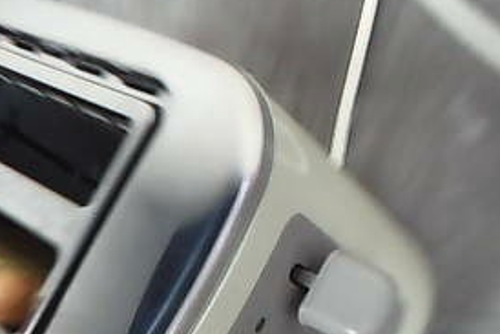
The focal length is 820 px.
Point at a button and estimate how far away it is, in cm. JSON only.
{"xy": [347, 305], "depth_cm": 26.2}
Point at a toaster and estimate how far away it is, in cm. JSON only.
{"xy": [229, 278], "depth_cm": 26.0}
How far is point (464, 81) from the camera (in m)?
0.42
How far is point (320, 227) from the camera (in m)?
0.28
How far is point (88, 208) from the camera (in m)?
0.29
